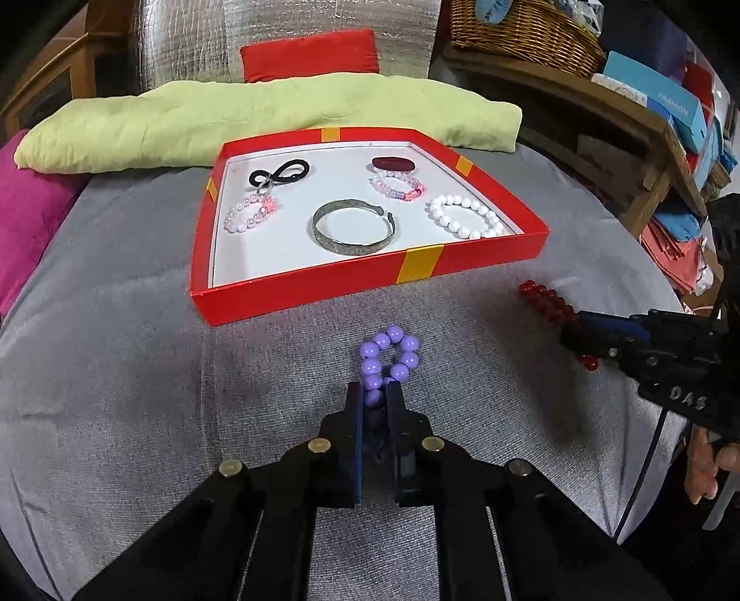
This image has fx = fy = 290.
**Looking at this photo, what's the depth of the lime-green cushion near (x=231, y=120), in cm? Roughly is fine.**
27 centimeters.

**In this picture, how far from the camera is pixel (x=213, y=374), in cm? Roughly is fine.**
13 centimeters.

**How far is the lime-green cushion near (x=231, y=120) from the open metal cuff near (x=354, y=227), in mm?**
251 millimeters.

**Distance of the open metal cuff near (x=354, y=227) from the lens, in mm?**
209 millimeters.

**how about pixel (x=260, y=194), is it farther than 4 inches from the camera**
Yes.

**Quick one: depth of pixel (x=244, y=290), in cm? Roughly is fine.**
14 centimeters.

